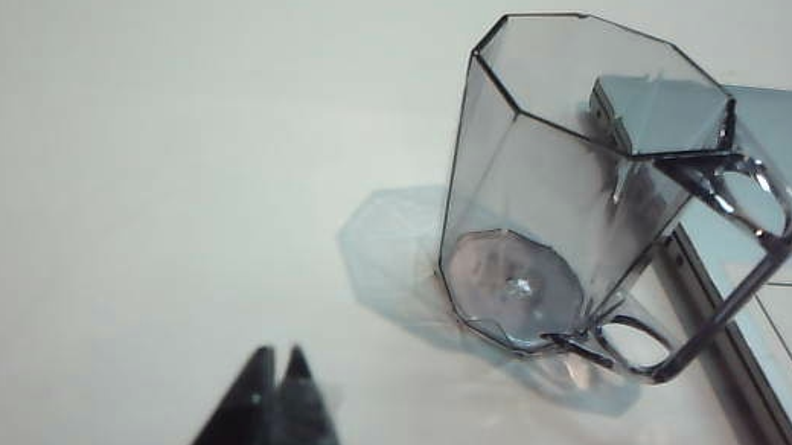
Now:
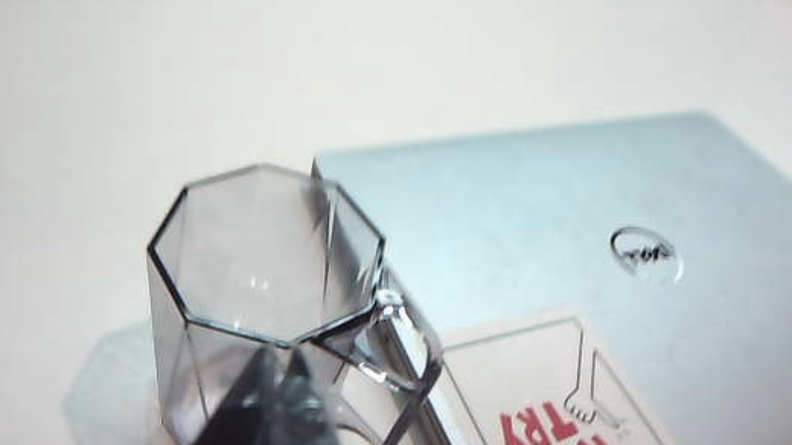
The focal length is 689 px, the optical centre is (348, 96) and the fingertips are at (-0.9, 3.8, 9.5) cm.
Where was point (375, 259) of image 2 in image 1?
[721, 118]
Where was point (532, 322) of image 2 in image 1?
out of view
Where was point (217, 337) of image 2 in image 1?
[548, 135]
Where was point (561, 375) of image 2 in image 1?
out of view
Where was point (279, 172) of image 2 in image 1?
[604, 24]
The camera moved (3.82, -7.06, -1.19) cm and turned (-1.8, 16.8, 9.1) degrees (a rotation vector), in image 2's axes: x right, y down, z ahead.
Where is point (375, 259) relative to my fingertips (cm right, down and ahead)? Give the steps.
Match in image 1: (721, 118)
Lens distortion: small
With the camera's turn undone = (721, 118) rotated by (1.8, -16.8, -9.1) degrees = (488, 57)
Shift in y = 57 - 259 = -202 px
Pixels from centre = 57 - 96 = -39 px
Depth = (focal length * move down - pixels from centre * move ahead) / shift = (689 * (-7.06) - (-39) * (-1.19)) / (-202) = (-4864.34 - 46.41) / (-202) = -4910.75 / (-202) = 24.3 cm
Right of the camera = (x - centre x) * depth / focal length = (375 - 348) * 24.3 / 689 = 1.0 cm
Down from the camera = (y - centre y) * depth / focal length = (259 - 96) * 24.3 / 689 = 5.7 cm
From the fingertips = (right, down, depth) - fingertips = (1.0, 5.7, 24.3) - (-0.9, 3.8, 9.5) = (1.9, 1.9, 14.8) cm
Between the fingers? no
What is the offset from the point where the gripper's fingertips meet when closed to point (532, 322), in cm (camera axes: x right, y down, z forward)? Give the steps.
Match in image 1: out of view, so can't triangulate
Depth ≈ 33.4 cm
Right of the camera = (x - centre x) * depth / focal length = (532 - 348) * 33.4 / 689 = 8.9 cm
Down from the camera = (y - centre y) * depth / focal length = (322 - 96) * 33.4 / 689 = 11.0 cm
From the fingertips = (right, down, depth) - fingertips = (8.9, 11.0, 33.4) - (-0.9, 3.8, 9.5) = (9.8, 7.2, 23.9) cm
Between the fingers? no
